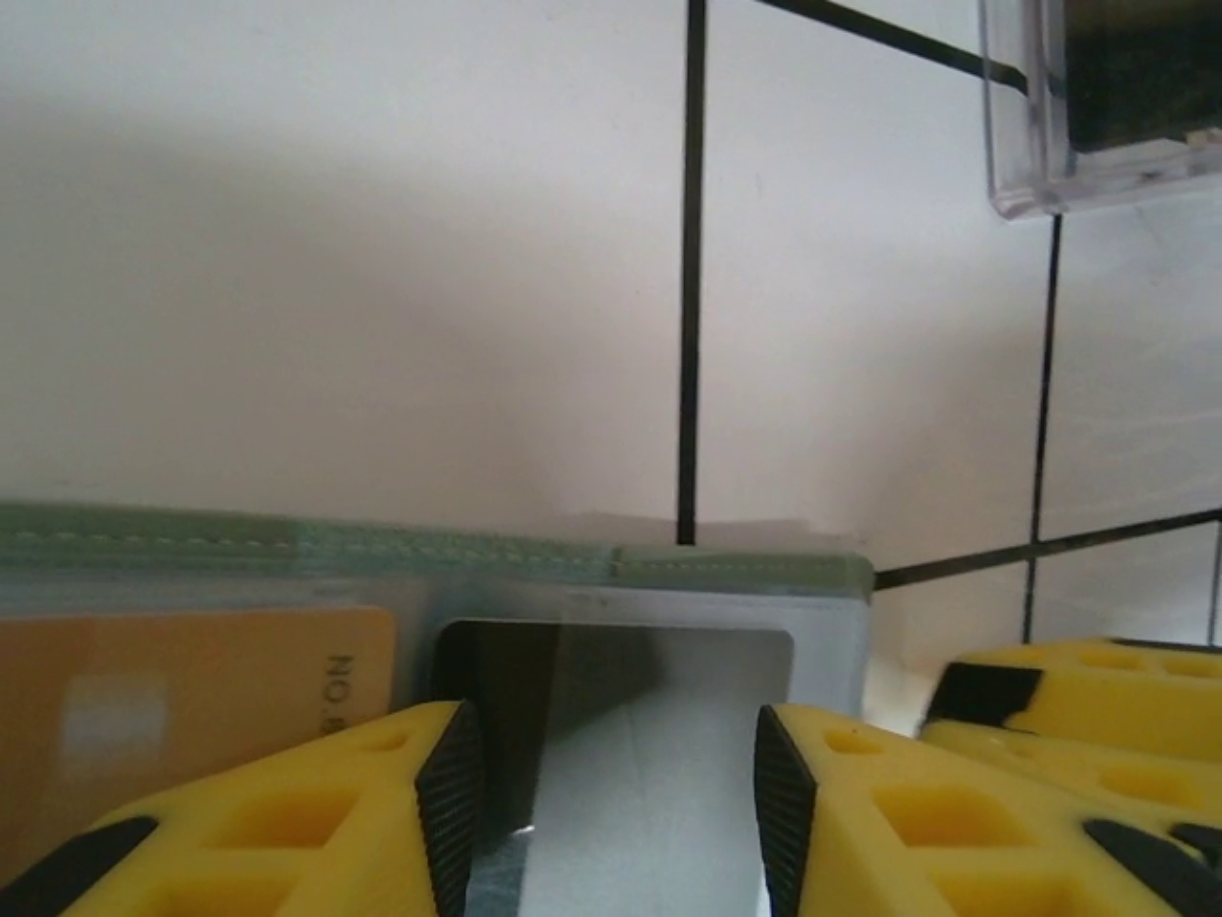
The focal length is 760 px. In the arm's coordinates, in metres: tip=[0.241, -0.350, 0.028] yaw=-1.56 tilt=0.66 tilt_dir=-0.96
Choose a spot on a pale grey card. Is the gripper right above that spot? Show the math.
Pale grey card: pixel (650, 726)
Going straight down, the gripper lands at: (577, 708)
Offset right in the picture ≈ 0.012 m
Offset up in the picture ≈ -0.006 m
Picture right, in the arm's axes = (cos(yaw), sin(yaw)) = (cos(-1.56), sin(-1.56)) = (0.011, -1.000)
Picture up, in the arm's axes = (-sin(yaw), cos(yaw)) = (1.000, 0.011)
Move = offset right × picture right + offset up × picture up = 0.012 × (0.011, -1.000) + (-0.006) × (1.000, 0.011) = (-0.006, -0.012) m
Target = tip + move = (0.241, -0.350) + (-0.006, -0.012) = (0.235, -0.362) m
Length of the move = √((-0.006)² + (-0.012)²) = 0.013 m
Lined up (within 0.02 m)? 0.013 < 0.02, so yes
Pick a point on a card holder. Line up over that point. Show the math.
Card holder: pixel (382, 554)
Going straight down, the gripper lands at: (577, 708)
Offset right in the picture ≈ -0.023 m
Offset up in the picture ≈ 0.022 m
Picture right, in the arm's axes = (cos(yaw), sin(yaw)) = (cos(-1.56), sin(-1.56)) = (0.011, -1.000)
Picture up, in the arm's axes = (-sin(yaw), cos(yaw)) = (1.000, 0.011)
Move = offset right × picture right + offset up × picture up = -0.023 × (0.011, -1.000) + 0.022 × (1.000, 0.011) = (0.022, 0.023) m
Target = tip + move = (0.241, -0.350) + (0.022, 0.023) = (0.263, -0.327) m
Length of the move = √(0.022² + 0.023²) = 0.032 m
Lined up to begin with (within 0.02 m)? 0.032 ≥ 0.02, so no
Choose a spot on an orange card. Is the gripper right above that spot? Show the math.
Orange card: pixel (172, 707)
Going straight down, the gripper lands at: (577, 708)
Offset right in the picture ≈ -0.047 m
Offset up in the picture ≈ 0.011 m
Picture right, in the arm's axes = (cos(yaw), sin(yaw)) = (cos(-1.56), sin(-1.56)) = (0.011, -1.000)
Picture up, in the arm's axes = (-sin(yaw), cos(yaw)) = (1.000, 0.011)
Move = offset right × picture right + offset up × picture up = -0.047 × (0.011, -1.000) + 0.011 × (1.000, 0.011) = (0.010, 0.047) m
Target = tip + move = (0.241, -0.350) + (0.010, 0.047) = (0.251, -0.303) m
Length of the move = √(0.010² + 0.047²) = 0.048 m
Lined up (within 0.02 m)? 0.048 ≥ 0.02, so no
